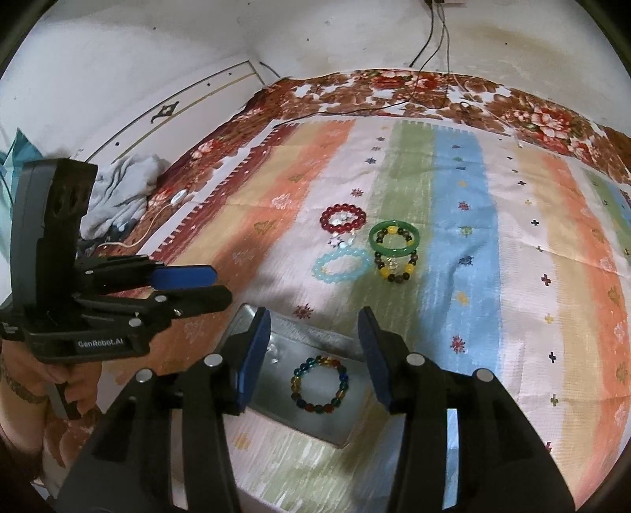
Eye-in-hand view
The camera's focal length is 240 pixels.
Is there a metal tin in view? Answer yes or no. Yes
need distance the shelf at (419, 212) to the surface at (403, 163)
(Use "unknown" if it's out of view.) unknown
is the surface at (443, 317) behind the surface at (465, 124) depth-wise
Answer yes or no. No
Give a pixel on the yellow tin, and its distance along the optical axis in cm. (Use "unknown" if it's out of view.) unknown
